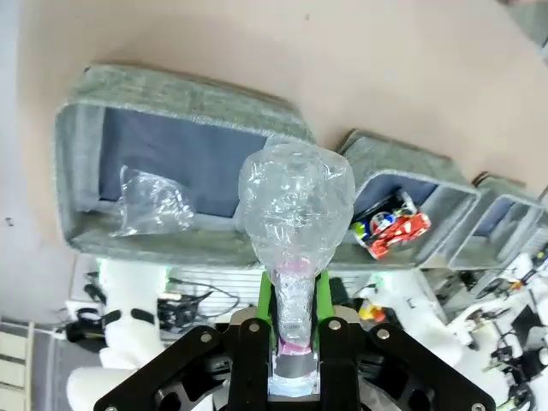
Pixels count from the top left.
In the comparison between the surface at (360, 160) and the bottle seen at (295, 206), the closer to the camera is the bottle seen at (295, 206).
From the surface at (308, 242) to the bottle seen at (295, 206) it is 0.015 m.
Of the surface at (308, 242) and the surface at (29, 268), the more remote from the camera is the surface at (29, 268).
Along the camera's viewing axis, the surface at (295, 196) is 0.116 m out.
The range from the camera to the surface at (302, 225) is 0.117 m.
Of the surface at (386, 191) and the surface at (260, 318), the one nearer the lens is the surface at (260, 318).
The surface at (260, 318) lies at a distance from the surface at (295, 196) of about 0.048 m.
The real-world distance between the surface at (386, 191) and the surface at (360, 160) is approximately 0.154 m.
